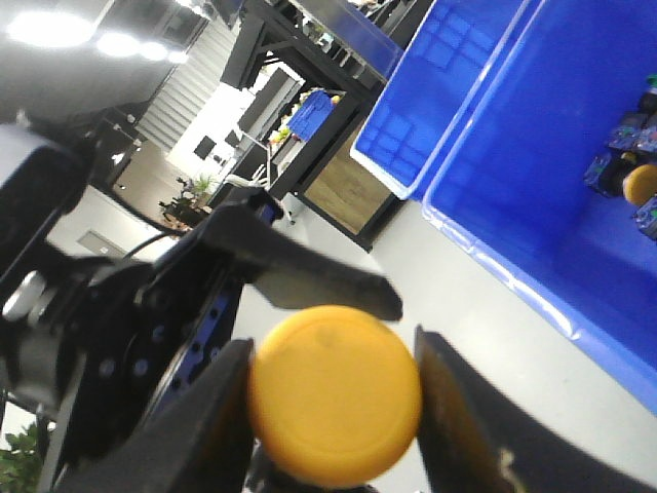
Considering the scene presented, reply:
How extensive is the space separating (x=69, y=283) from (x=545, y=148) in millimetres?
470

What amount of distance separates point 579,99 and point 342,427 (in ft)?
1.673

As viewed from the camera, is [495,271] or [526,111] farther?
[526,111]

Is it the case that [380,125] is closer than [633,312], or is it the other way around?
[633,312]

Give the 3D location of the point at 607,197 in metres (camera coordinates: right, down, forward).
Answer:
(0.284, -0.037, 0.514)

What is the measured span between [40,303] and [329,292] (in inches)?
4.24

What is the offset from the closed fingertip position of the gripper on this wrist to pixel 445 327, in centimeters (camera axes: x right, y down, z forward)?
(48.0, 34.1, 193.2)

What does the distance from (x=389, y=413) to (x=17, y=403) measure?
15.7 centimetres

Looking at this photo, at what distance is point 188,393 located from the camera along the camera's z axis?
0.293ft

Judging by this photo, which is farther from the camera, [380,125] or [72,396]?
[380,125]

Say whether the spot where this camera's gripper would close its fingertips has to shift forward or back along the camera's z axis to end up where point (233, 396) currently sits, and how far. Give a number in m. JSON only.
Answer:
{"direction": "back", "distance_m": 0.025}

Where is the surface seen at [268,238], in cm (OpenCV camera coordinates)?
(-2.3, 0.2, 20.1)

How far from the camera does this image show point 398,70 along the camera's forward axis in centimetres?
93.7

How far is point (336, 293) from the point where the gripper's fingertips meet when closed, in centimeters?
6.4

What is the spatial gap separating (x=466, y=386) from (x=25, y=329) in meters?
0.166

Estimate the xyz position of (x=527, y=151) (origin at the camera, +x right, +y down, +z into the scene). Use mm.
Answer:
(205, -85, 518)

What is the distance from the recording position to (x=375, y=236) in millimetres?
3195

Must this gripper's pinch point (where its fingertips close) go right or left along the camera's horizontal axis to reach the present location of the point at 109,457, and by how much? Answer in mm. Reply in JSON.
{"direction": "left", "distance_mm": 32}

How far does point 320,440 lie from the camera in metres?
0.099

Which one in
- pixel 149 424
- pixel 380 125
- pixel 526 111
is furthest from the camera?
pixel 380 125

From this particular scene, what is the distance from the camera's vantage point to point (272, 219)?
229 millimetres

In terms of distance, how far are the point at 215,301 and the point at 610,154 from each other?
1.518 feet

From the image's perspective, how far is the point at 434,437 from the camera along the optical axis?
0.328 feet

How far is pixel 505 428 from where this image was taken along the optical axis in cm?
7.5

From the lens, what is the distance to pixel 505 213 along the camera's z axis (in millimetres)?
533

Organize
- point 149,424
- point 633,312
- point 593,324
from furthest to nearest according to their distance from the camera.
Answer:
point 633,312, point 593,324, point 149,424

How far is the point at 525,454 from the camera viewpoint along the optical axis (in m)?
0.068
